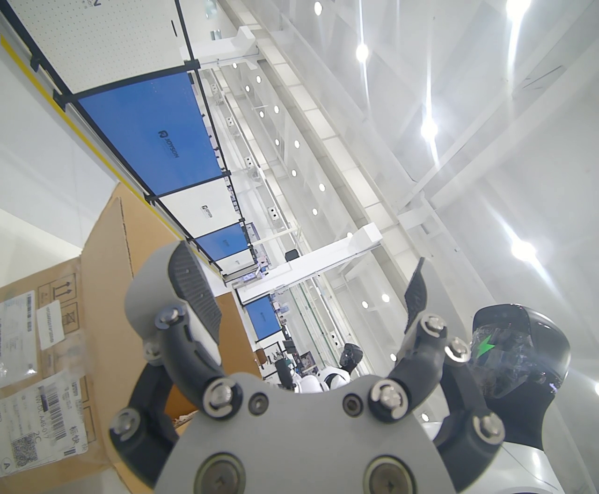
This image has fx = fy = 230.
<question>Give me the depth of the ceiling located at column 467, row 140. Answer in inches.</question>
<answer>159.1 in.</answer>
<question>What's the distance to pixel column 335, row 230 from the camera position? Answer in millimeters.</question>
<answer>7872 mm.</answer>
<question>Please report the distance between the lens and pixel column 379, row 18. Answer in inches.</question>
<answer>172.8 in.</answer>
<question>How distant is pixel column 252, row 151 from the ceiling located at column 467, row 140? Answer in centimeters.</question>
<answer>694.2 cm.</answer>
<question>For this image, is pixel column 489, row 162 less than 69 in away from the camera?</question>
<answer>No.</answer>
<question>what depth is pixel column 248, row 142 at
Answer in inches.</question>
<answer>335.6 in.</answer>
